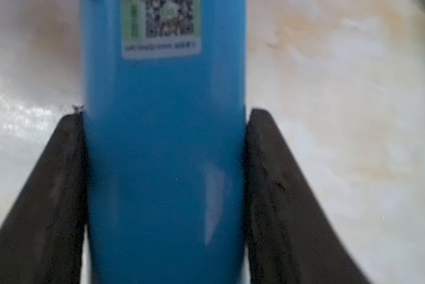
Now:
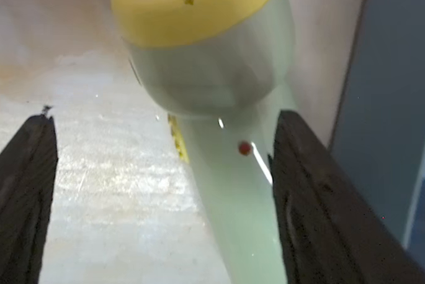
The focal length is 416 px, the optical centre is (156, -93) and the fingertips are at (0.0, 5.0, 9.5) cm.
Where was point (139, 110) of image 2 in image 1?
[403, 82]
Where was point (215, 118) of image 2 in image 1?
out of view
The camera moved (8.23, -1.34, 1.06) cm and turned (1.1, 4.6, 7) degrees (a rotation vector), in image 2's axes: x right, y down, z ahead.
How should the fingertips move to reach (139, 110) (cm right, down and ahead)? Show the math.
In image 1: (403, 82)
Lens distortion: small
With the camera's turn undone = (403, 82) rotated by (-1.1, -4.6, -7) degrees = (380, 55)
Disparity in x = 380 - 139 = 241 px
Pixels from centre = 380 - 156 = 224 px
Depth = (focal length * move right - pixels from centre * move ahead) / disparity = (416 * 8.23 - 224 * 1.06) / 241 = (3423.68 - 237.44) / 241 = 3186.24 / 241 = 13.2 cm
Right of the camera ~ -0.5 cm
Down from the camera ~ 6.0 cm
From the fingertips = (right, down, depth) - fingertips = (-0.5, 6.0, 13.2) - (0.0, 5.0, 9.5) = (-0.5, 1.0, 3.7) cm
If I closed now, would that point be between the fingertips? no
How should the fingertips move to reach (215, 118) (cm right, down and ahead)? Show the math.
In image 1: out of view, so can't triangulate
Depth by eye ~ 10.4 cm
Right of the camera ~ 1.5 cm
Down from the camera ~ 4.9 cm
From the fingertips = (right, down, depth) - fingertips = (1.5, 4.9, 10.4) - (0.0, 5.0, 9.5) = (1.5, -0.1, 0.9) cm
If I closed now, would that point be between the fingertips? maybe
